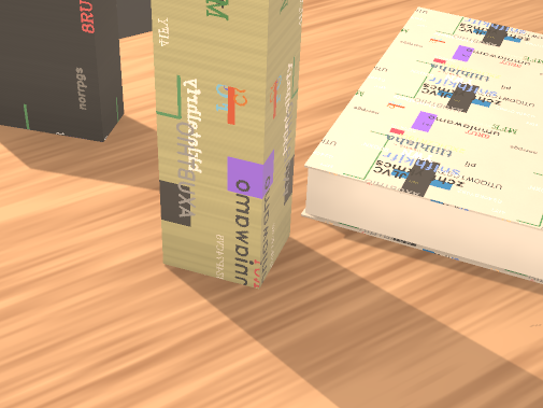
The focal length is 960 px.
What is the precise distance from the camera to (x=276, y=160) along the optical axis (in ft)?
1.32

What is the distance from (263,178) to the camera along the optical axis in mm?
390

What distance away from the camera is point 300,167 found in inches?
19.77

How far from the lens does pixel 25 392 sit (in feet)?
1.23

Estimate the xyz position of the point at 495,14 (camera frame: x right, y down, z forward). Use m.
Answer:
(0.156, -0.132, 0.661)

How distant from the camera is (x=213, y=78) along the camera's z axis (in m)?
0.37

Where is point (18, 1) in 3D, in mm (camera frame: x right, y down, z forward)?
(-122, -98, 475)

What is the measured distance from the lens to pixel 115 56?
20.04 inches

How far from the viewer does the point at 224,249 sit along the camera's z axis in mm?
418

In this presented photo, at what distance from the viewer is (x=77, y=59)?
48.7cm

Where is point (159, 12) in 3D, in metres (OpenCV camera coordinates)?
(-0.041, -0.071, 0.361)

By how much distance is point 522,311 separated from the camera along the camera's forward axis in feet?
1.37
